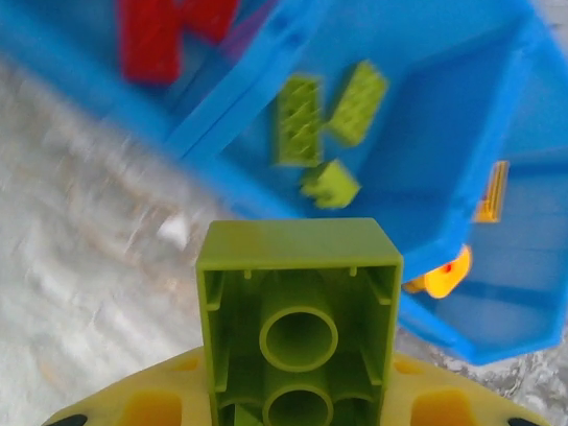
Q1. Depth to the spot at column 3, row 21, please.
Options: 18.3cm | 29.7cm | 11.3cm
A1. 18.3cm

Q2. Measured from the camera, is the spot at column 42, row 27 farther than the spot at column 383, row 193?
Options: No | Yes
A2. No

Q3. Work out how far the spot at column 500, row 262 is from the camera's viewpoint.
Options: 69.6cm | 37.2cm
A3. 37.2cm

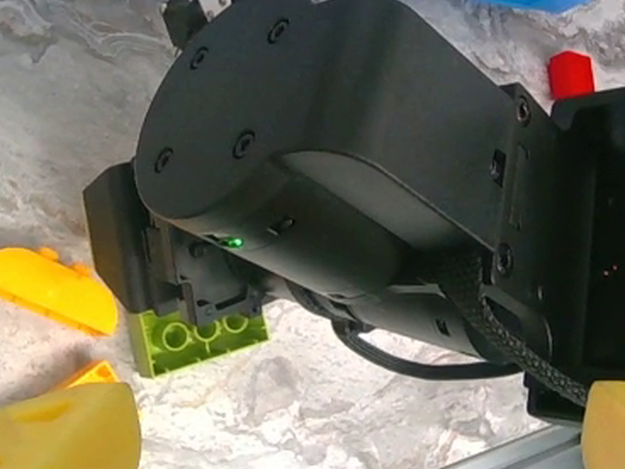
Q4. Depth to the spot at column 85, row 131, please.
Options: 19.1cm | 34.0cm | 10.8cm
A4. 34.0cm

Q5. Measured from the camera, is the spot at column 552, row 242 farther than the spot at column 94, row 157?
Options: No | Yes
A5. No

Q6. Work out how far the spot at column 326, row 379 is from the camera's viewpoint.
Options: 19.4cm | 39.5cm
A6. 39.5cm

